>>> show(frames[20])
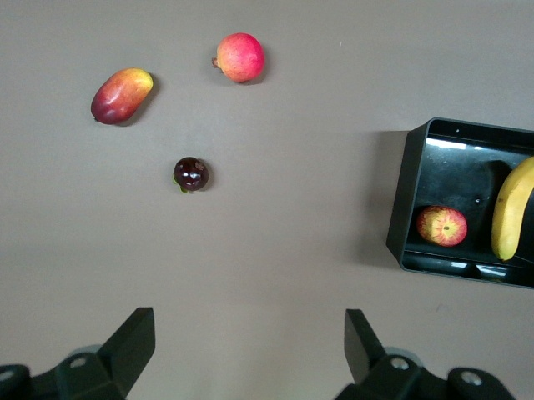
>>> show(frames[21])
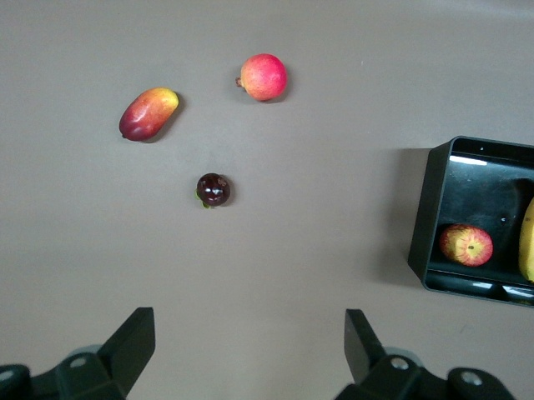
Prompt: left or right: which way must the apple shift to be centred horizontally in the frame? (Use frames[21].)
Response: Left.

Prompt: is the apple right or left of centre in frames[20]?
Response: Right.

